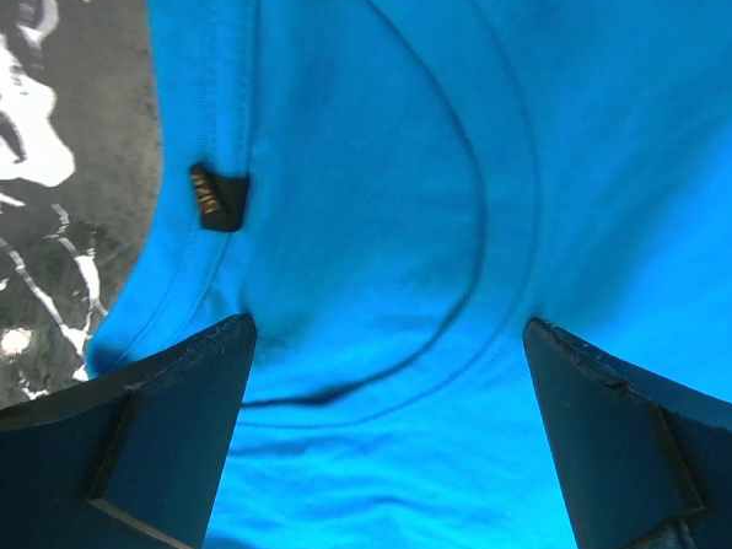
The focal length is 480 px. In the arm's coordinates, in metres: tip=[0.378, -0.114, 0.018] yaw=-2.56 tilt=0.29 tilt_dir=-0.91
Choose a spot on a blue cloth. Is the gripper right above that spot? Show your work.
Blue cloth: pixel (479, 151)
Where the gripper would land: (389, 318)
Gap right in the image ≈ 0.022 m
Gap up in the image ≈ 0.056 m
Image right, in the arm's axes = (cos(yaw), sin(yaw)) = (cos(-2.56), sin(-2.56)) = (-0.836, -0.549)
Image up, in the arm's axes = (-sin(yaw), cos(yaw)) = (0.549, -0.836)
Move = gap right × image right + gap up × image up = 0.022 × (-0.836, -0.549) + 0.056 × (0.549, -0.836) = (0.012, -0.059) m
New position = tip + move = (0.378, -0.114) + (0.012, -0.059) = (0.390, -0.173) m
Distance to move = √(0.012² + (-0.059)²) = 0.060 m
Lined up (within 0.02 m)? 0.060 ≥ 0.02, so no
